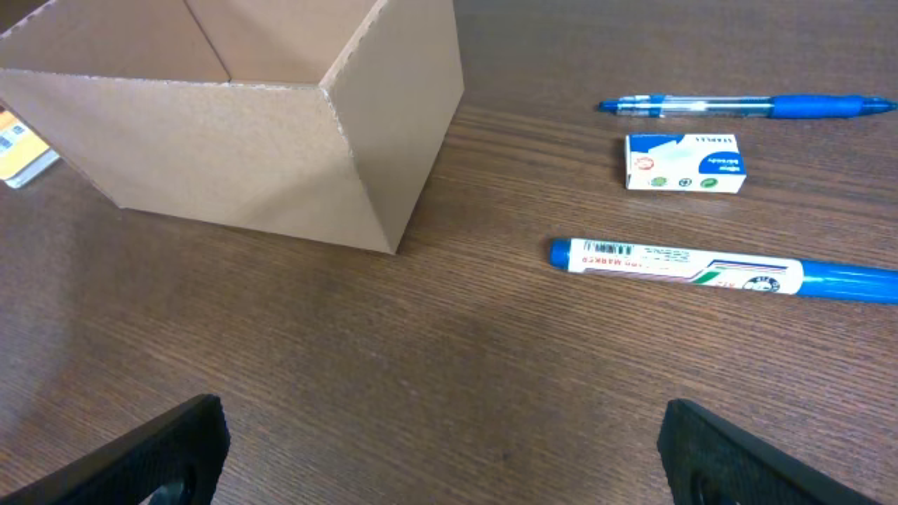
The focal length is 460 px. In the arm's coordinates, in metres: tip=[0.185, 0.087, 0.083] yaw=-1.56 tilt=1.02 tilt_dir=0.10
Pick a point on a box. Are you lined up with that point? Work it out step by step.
Box: pixel (244, 112)
Going straight down, the gripper lands at: (483, 479)
Error right in the picture ≈ -0.077 m
Error up in the picture ≈ 0.113 m
Picture right, in the arm's axes = (cos(yaw), sin(yaw)) = (cos(-1.56), sin(-1.56)) = (0.011, -1.000)
Picture up, in the arm's axes = (-sin(yaw), cos(yaw)) = (1.000, 0.011)
Move = error right × picture right + error up × picture up = -0.077 × (0.011, -1.000) + 0.113 × (1.000, 0.011) = (0.112, 0.078) m
Target = tip + move = (0.185, 0.087) + (0.112, 0.078) = (0.297, 0.165) m
Length of the move = √(0.112² + 0.078²) = 0.136 m
Lined up (within 0.02 m)? 0.136 ≥ 0.02, so no
